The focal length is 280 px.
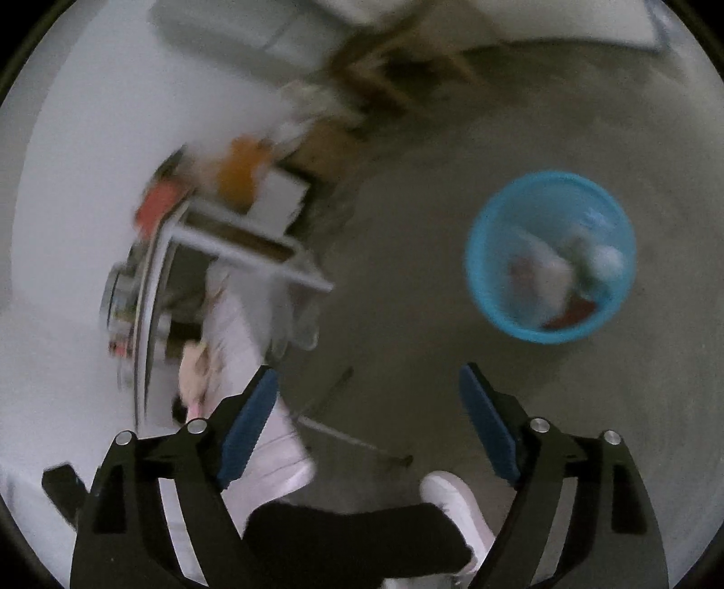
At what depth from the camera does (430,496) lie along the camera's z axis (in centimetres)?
45.6

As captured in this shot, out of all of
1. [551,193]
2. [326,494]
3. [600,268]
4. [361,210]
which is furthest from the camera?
[361,210]

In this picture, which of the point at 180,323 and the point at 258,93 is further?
the point at 180,323

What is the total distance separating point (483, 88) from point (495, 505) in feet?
4.11

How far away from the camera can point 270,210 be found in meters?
1.52

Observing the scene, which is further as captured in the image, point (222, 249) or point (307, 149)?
point (307, 149)

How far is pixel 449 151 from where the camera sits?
81.6cm

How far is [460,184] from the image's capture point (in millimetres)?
745

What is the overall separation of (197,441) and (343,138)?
1485 millimetres

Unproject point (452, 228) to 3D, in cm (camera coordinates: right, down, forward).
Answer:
(23.2, -19.2, 73.2)

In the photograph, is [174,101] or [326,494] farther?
[174,101]

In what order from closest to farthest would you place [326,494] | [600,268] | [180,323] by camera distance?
1. [600,268]
2. [326,494]
3. [180,323]

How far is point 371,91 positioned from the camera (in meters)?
1.03

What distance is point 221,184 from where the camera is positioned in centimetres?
140.4

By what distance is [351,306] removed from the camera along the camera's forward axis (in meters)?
0.99

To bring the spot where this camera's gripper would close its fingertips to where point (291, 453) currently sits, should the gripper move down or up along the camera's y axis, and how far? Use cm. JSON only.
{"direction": "down", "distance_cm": 10.8}

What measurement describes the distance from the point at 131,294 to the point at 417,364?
1.06 m

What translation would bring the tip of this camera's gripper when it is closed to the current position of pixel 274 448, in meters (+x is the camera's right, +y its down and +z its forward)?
(-0.092, 0.109, 0.101)

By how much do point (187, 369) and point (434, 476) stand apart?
561 mm

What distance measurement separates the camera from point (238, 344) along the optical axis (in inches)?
15.06

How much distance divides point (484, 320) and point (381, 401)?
0.37 metres

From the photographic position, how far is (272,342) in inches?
54.82

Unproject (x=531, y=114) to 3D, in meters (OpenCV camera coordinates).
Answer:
(0.476, -0.535, 0.580)

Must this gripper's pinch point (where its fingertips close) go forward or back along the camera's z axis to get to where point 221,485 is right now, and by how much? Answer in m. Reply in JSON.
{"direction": "back", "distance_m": 0.072}

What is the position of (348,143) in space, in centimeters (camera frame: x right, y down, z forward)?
(-10.5, -79.8, 129.4)

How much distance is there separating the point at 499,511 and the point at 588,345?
0.38m

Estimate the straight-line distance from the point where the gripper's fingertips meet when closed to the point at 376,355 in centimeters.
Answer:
71.0
